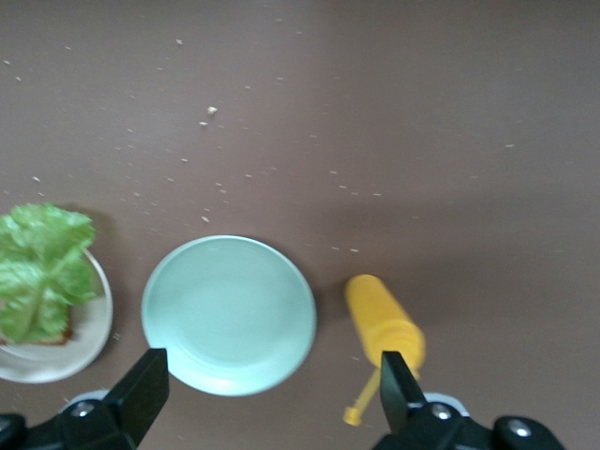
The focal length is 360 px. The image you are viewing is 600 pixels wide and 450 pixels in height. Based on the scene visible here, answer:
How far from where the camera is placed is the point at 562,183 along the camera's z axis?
0.425 metres

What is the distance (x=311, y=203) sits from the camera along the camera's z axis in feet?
1.388

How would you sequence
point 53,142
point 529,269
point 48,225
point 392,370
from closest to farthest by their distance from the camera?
1. point 392,370
2. point 48,225
3. point 53,142
4. point 529,269

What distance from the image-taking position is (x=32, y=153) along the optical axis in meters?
0.406

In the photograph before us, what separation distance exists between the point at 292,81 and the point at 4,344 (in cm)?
44.5

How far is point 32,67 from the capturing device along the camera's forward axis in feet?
1.281

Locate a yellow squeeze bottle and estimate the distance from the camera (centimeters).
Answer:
(383, 324), 30.9 centimeters

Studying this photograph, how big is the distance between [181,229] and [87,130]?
5.90 inches

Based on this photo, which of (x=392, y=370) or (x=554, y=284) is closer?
(x=392, y=370)

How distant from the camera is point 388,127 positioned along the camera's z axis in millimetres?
410

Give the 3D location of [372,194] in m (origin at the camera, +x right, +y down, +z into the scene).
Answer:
(0.082, -0.037, 0.423)

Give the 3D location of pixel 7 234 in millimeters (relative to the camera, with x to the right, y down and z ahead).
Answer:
(-308, 9, 375)

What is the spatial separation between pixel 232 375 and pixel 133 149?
293 mm

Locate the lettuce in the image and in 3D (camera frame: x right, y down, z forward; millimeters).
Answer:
(37,268), at (-282, 45, 382)

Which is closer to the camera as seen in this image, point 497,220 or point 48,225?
point 48,225

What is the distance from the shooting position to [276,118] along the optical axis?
0.405m

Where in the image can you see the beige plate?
[84, 348]

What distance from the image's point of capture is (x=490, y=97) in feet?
1.333

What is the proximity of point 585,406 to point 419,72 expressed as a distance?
48.4 centimetres

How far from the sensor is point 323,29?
0.390 meters
